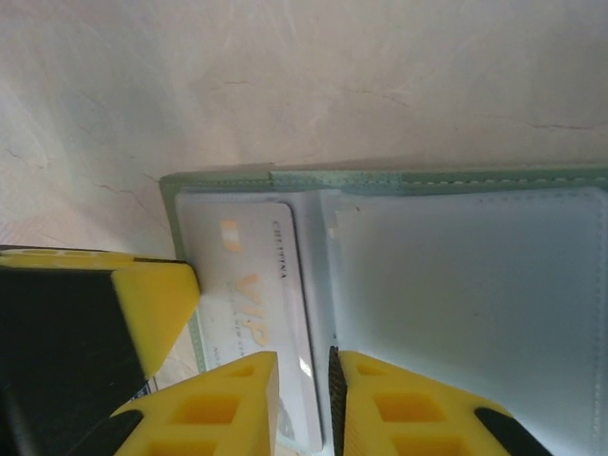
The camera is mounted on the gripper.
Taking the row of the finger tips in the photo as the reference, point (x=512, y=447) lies below it.
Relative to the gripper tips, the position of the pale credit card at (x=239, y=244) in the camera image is higher.
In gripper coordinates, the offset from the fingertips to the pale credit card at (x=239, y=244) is 2.2 centimetres left, 1.3 centimetres up and 4.1 centimetres forward.
